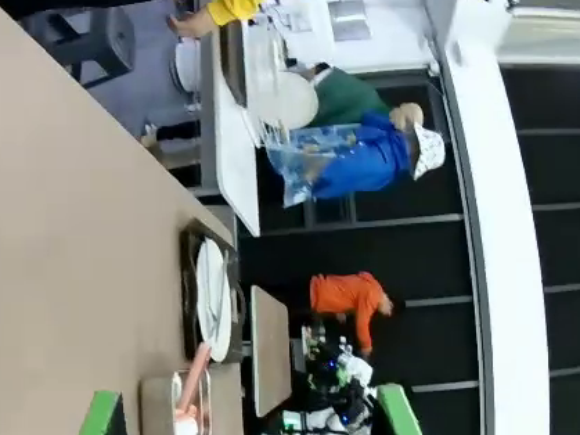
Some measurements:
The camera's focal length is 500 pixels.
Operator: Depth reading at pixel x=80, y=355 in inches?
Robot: About 19.9 inches.
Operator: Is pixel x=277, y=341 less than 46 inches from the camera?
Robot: No.
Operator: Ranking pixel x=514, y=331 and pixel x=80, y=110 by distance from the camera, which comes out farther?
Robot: Pixel x=514, y=331.
